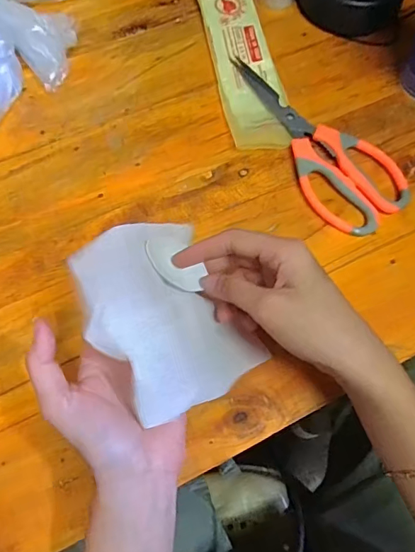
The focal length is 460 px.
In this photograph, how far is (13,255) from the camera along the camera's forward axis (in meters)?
0.367

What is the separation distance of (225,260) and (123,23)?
29.5 centimetres

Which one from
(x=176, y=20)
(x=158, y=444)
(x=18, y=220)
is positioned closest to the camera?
(x=158, y=444)

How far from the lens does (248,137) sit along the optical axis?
1.343 ft

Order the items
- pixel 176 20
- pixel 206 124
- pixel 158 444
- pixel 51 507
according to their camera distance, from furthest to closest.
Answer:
pixel 176 20, pixel 206 124, pixel 51 507, pixel 158 444

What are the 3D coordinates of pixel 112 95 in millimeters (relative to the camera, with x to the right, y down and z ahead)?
(-88, -165, 427)

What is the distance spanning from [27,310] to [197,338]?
0.140m

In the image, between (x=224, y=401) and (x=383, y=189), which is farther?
(x=383, y=189)

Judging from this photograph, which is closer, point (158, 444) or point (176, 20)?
point (158, 444)

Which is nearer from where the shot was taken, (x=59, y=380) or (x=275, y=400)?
(x=59, y=380)

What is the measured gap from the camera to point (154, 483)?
0.254 metres

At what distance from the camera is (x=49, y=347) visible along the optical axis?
0.890 ft

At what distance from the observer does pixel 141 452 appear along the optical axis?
0.838 feet

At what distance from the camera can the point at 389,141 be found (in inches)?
16.51

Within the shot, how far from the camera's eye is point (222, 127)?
1.361 ft

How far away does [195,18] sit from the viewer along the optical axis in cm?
46.4

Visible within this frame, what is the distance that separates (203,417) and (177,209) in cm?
17.0

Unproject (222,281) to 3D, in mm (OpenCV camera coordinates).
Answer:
(10, 4, 298)

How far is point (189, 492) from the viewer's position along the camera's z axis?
479 millimetres

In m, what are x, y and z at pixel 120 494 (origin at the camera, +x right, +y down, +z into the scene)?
(-0.048, 0.119, 0.245)

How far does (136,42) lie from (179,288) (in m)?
0.283

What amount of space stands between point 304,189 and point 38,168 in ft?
0.750

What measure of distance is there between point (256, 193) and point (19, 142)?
0.697 ft
